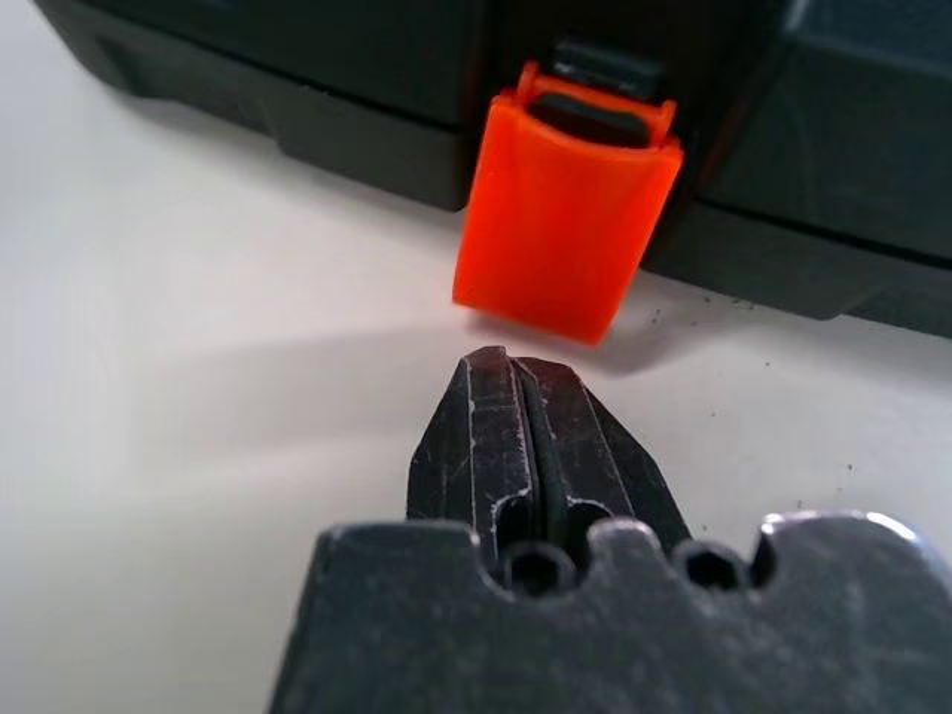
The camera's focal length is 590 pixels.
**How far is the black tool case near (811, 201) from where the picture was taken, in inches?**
about 3.1 inches

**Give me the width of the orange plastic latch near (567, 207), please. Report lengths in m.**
about 0.027 metres

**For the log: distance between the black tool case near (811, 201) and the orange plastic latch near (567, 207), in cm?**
about 3.3 centimetres

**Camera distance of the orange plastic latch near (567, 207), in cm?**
about 8.3 centimetres

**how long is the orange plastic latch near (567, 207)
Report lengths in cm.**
about 3.7 centimetres

